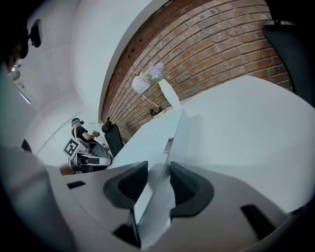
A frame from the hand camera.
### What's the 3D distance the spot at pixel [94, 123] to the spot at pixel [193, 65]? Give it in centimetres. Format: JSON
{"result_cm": 296.4}

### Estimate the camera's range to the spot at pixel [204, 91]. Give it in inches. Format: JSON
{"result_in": 17.6}

